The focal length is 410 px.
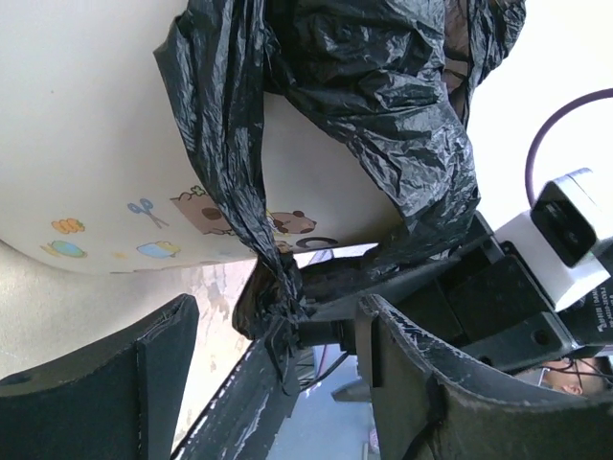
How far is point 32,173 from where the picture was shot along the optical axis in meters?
0.187

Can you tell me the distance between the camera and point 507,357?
22.1 cm

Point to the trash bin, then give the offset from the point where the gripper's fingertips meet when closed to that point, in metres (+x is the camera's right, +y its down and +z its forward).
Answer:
(35, 126), offset (-0.106, -0.071, 0.025)

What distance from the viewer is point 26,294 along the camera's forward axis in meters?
0.246

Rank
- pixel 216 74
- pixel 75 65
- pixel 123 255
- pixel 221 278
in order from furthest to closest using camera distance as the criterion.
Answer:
pixel 221 278, pixel 123 255, pixel 75 65, pixel 216 74

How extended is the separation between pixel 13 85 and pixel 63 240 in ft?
0.268

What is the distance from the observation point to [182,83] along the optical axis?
0.116 meters

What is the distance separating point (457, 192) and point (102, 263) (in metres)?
0.194

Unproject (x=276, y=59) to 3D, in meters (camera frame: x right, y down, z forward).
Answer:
(-0.009, -0.051, 0.124)

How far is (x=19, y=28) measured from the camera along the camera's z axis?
155 mm

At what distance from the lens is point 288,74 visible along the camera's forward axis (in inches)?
4.86

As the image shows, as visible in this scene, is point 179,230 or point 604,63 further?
point 604,63

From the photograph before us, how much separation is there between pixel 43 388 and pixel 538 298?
0.239 meters

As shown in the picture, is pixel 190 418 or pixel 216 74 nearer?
pixel 216 74

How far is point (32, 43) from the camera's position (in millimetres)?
156

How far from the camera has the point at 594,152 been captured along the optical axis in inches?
27.36

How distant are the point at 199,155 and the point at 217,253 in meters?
0.095

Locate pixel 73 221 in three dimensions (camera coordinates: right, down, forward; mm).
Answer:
(-116, -4, 203)
